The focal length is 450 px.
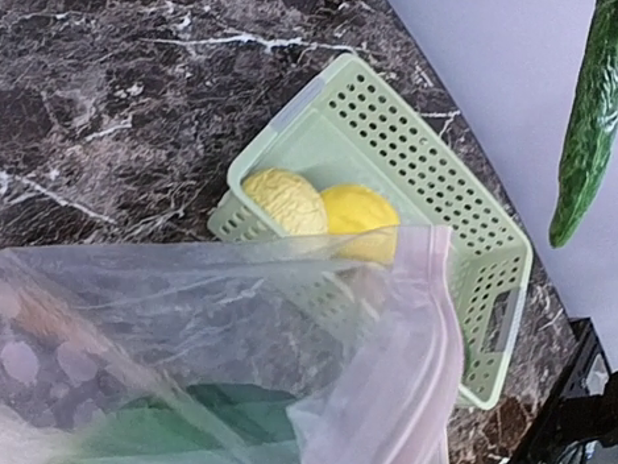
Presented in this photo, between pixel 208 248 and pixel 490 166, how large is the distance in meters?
0.486

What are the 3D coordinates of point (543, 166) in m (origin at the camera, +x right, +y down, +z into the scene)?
(0.366, -0.101, 0.637)

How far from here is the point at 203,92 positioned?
1.322 feet

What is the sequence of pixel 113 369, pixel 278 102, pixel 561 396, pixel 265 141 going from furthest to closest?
pixel 561 396 → pixel 278 102 → pixel 265 141 → pixel 113 369

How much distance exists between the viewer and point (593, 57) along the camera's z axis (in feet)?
0.563

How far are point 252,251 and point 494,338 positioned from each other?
251 millimetres

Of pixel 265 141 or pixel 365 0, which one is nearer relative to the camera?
pixel 265 141

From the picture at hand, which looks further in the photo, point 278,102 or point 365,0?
point 365,0

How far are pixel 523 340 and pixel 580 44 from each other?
42.3cm

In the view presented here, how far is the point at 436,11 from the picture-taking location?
2.164 feet

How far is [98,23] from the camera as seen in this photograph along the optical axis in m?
0.365

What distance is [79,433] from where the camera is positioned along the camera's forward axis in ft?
0.768

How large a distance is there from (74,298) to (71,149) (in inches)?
4.75

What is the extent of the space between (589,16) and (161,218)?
0.604m

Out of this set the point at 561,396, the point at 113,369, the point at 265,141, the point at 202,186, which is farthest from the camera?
the point at 561,396

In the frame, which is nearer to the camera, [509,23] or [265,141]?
[265,141]

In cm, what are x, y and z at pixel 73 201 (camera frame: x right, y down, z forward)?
(-17.8, -2.2, 30.9)

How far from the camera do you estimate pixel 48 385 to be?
244 mm

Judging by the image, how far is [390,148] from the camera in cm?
46.1

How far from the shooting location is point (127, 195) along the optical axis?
334 mm

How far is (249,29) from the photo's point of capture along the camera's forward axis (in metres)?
0.463

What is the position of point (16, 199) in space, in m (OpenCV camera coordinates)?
(-0.215, -0.022, 0.284)

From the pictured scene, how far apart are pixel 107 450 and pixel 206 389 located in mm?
73
